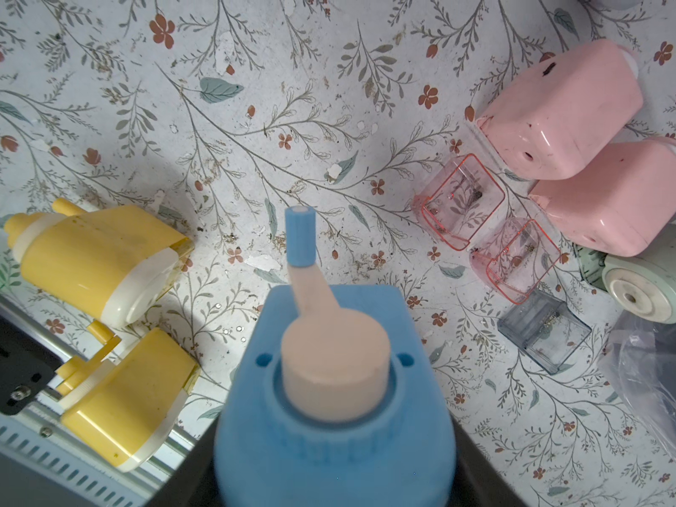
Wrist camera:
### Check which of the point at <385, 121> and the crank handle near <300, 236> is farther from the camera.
the point at <385, 121>

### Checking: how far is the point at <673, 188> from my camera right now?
190 mm

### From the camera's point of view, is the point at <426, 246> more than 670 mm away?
no

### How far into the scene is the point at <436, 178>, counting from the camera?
253 mm

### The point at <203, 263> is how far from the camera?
255 mm

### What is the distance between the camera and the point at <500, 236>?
274 mm

